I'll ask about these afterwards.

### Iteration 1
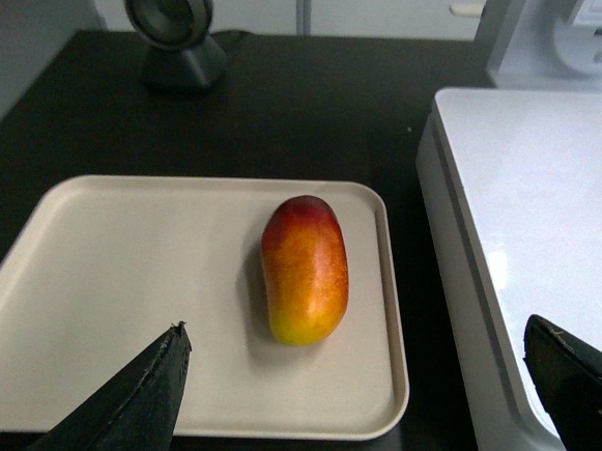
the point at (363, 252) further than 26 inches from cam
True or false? False.
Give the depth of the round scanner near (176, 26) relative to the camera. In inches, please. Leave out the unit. 18.1
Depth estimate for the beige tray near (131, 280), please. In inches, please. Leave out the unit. 12.9

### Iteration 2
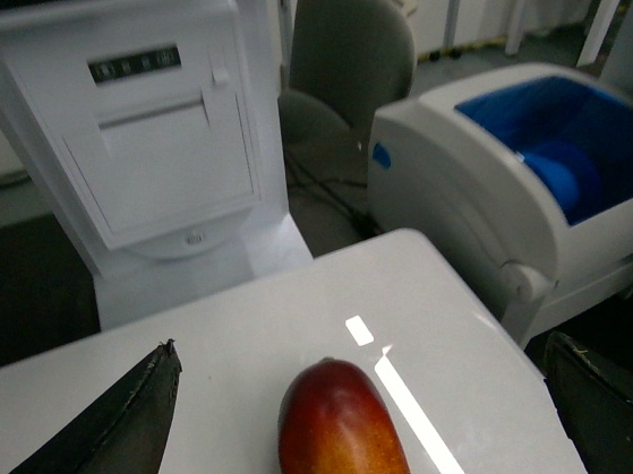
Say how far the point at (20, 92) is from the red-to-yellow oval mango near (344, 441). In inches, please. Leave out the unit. 9.5
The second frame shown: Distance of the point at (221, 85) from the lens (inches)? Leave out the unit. 11.3
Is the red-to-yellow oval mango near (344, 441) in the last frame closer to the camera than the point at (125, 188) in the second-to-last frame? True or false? True.
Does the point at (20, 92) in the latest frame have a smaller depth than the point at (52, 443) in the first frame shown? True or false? False.
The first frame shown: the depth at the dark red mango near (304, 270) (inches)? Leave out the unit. 10.5
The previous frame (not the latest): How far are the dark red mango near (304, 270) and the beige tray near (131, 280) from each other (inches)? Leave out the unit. 5.8
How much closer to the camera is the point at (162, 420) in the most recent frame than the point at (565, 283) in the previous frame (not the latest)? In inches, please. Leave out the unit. 5.2
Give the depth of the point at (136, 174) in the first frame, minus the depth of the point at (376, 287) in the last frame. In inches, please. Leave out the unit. 2.9
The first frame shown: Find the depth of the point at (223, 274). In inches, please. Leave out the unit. 12.9
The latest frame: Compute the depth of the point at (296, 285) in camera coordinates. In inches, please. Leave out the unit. 13.4
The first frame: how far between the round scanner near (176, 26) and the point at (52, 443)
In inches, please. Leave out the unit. 18.8
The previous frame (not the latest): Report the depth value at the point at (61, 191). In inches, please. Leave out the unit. 15.0
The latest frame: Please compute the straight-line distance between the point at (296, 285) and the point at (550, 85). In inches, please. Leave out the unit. 11.2
